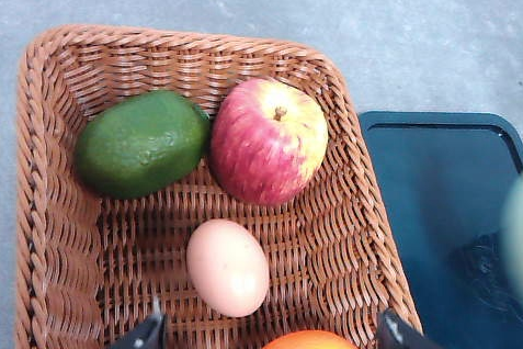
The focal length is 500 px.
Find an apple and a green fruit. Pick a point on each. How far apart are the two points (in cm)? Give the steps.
Apple: at (269, 139), depth ≈ 27.8 cm
Green fruit: at (141, 143), depth ≈ 27.2 cm
Gap across the image ≈ 6.9 cm
Depth gap = 27.8 - 27.2 = 0.6 cm
Total distance = √(gap across the image² + depth gap²) = √(6.9² + 0.6²) = 6.9 cm
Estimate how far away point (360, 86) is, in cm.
42.8
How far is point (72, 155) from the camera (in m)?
0.290
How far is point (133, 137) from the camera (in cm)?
27.0
